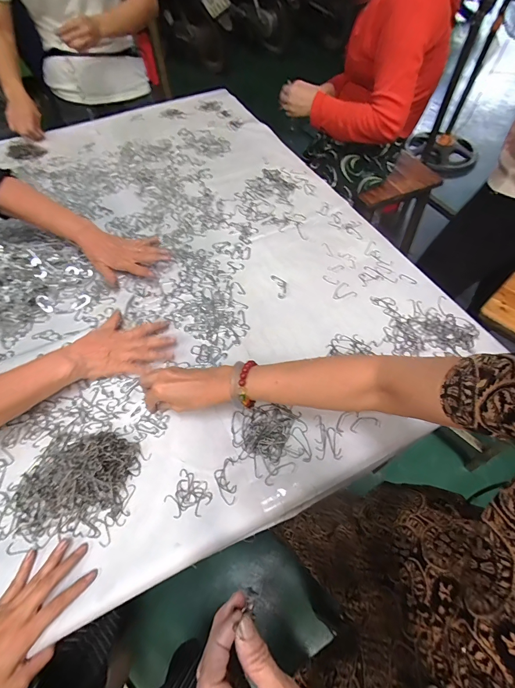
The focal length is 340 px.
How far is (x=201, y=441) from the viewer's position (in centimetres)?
49.3

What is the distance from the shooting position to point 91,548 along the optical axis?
16.47 inches

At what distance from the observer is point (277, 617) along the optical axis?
95.7 centimetres

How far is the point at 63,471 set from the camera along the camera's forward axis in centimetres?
44.7

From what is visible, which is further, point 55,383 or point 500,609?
point 55,383

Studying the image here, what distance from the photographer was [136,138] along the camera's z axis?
36.71 inches

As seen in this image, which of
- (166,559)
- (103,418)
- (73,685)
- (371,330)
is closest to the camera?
(166,559)

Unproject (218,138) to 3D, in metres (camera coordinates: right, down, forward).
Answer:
(-0.106, -0.564, 0.925)

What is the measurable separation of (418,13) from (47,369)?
94.9 centimetres

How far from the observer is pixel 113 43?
0.994m

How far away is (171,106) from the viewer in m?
1.016

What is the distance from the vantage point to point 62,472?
447 mm

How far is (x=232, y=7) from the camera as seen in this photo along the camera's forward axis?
2060 millimetres

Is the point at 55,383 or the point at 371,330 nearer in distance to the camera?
the point at 55,383

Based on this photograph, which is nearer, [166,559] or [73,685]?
[166,559]

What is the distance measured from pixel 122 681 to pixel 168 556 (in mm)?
602

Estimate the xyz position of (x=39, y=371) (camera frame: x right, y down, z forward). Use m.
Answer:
(-0.310, 0.039, 0.479)

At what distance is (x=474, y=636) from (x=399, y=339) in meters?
0.398

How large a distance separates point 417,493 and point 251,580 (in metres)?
0.774

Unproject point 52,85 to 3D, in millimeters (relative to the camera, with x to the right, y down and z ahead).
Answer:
(-639, -802, 1047)

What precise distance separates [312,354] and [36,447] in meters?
0.443

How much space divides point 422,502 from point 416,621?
15.2 centimetres

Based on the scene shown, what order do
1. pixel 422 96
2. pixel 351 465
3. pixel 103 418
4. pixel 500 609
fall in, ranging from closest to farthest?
pixel 500 609
pixel 351 465
pixel 103 418
pixel 422 96
